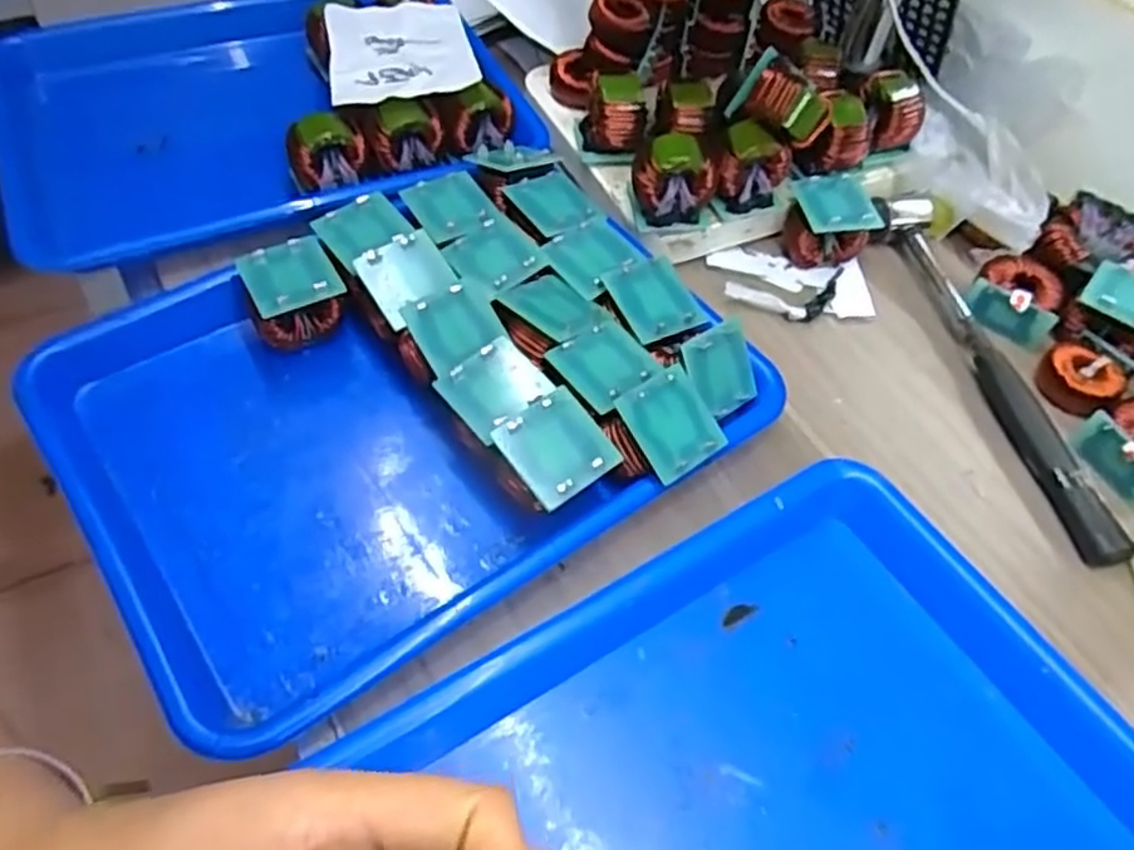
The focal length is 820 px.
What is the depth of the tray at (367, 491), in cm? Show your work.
Edges: (225, 756), (652, 475)
Actual span ≈ 26.3 cm
Span in the image = √((652 - 225)² + (756 - 475)²) = 511 px
Depth = focal length · actual span / span in the image = 820 · 26.3 / 511 = 42.2 cm
